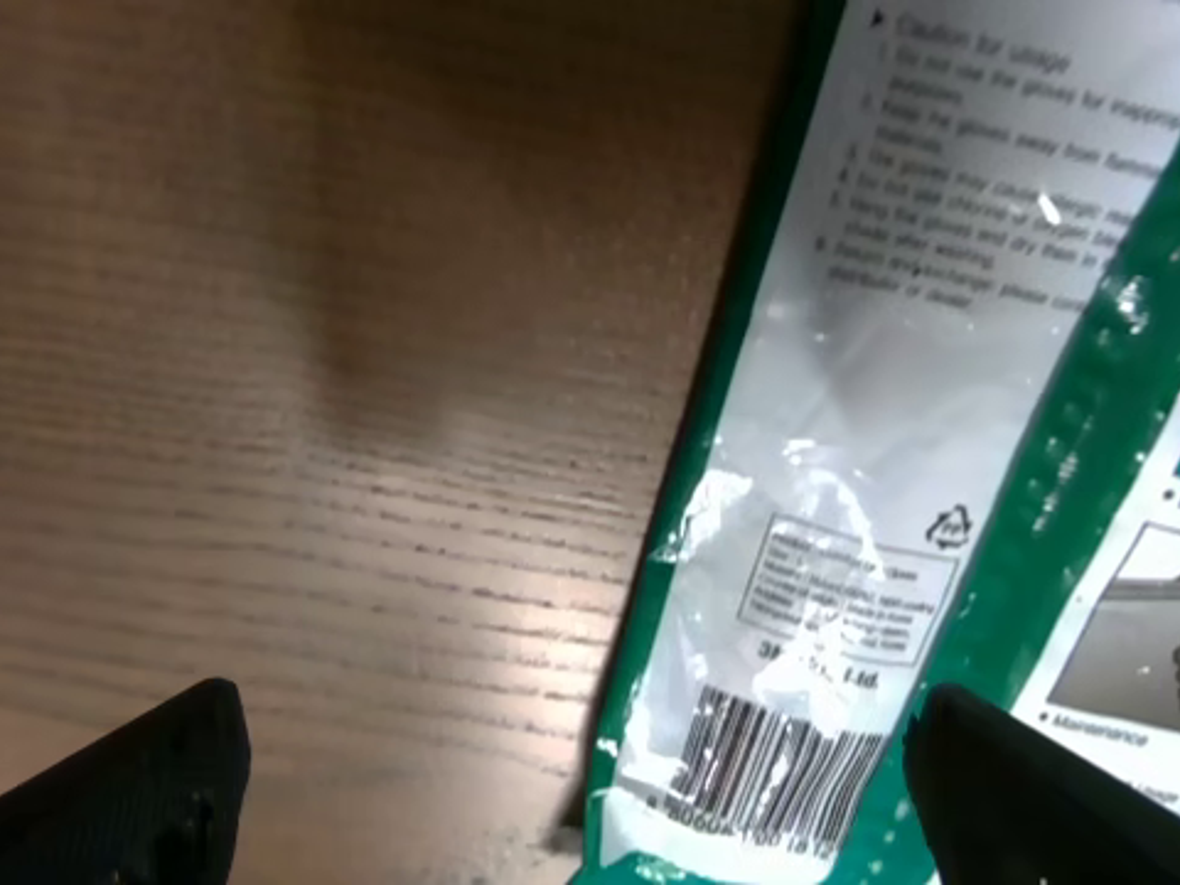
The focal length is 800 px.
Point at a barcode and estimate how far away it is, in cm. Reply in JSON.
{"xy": [768, 785], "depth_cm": 15.2}
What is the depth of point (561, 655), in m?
0.154
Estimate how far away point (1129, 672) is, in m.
0.142
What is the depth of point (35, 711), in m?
0.158
